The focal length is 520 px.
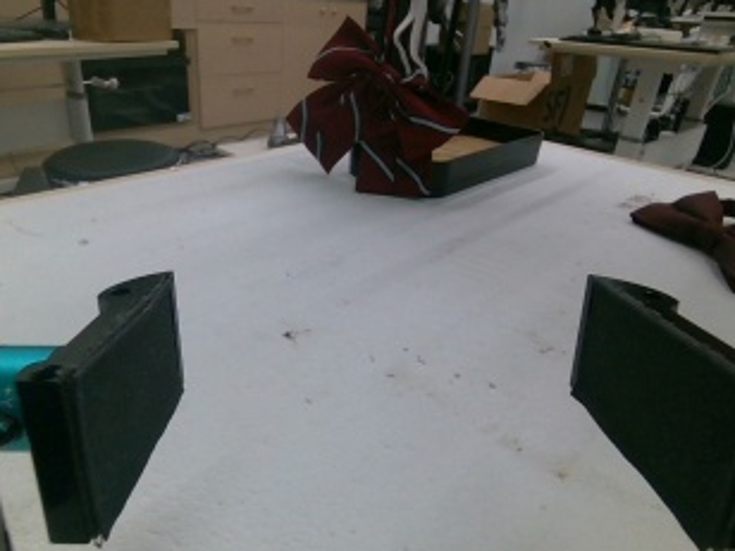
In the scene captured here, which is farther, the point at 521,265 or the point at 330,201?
the point at 330,201

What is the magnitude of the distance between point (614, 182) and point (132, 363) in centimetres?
50.5

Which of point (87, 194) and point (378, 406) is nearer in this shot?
point (378, 406)

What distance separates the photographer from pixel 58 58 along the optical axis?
1.231m

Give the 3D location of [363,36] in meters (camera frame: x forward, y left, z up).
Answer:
(0.400, 0.003, 0.184)

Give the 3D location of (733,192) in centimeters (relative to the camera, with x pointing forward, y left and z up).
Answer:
(50.1, -33.5, 7.7)

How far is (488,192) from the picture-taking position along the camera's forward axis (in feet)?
1.450

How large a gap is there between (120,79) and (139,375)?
271.2 centimetres

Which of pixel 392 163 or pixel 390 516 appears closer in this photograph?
pixel 390 516

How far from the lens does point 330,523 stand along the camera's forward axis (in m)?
0.148

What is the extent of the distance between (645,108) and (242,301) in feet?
7.027

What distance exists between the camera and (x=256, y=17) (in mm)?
2745

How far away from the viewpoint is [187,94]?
2661 mm

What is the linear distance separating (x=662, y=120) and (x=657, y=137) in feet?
0.649

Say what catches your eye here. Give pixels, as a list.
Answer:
- striped bow tie (375, 106)

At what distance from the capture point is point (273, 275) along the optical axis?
0.279 m

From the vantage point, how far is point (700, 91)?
8.056 ft

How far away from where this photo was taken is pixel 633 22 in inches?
93.36
